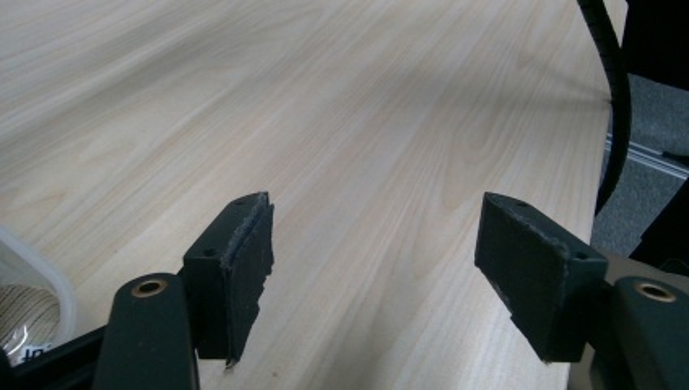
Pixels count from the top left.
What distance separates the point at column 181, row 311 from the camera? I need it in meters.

Around 0.060m

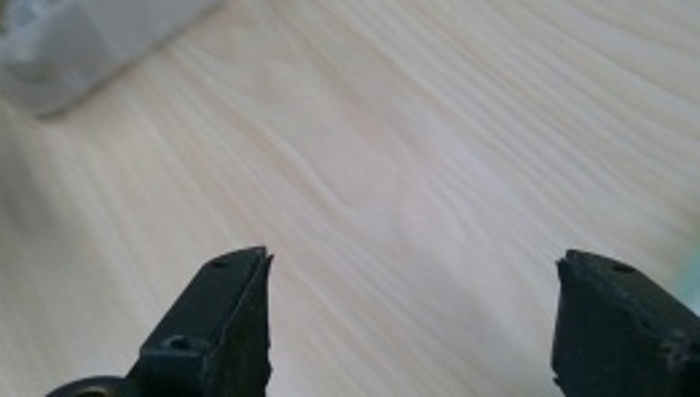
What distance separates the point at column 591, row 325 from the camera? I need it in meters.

Around 0.086m

